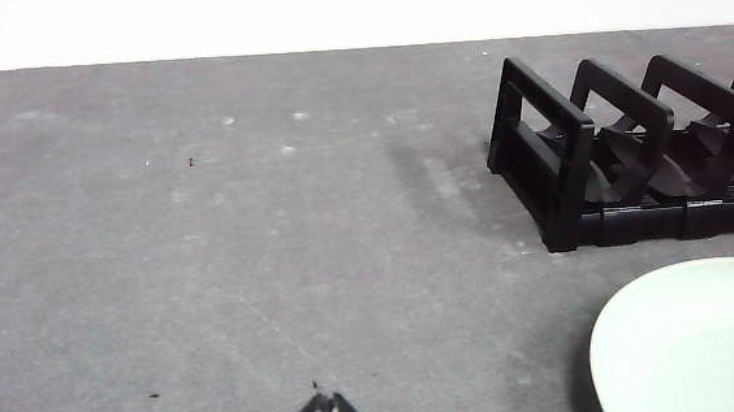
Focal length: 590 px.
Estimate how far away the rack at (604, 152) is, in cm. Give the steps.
True size ≈ 11.1 cm
Edge pixels: (609, 69), (612, 244)
Apparent size = sqrt((612 - 609)^2 + (244 - 69)^2) = 175 px
Distance from the camera = focal length * true size / apparent size = 590 * 11.1 / 175 = 37.4 cm
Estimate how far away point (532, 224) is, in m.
0.37
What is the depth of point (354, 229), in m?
0.37
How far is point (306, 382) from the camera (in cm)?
26.7
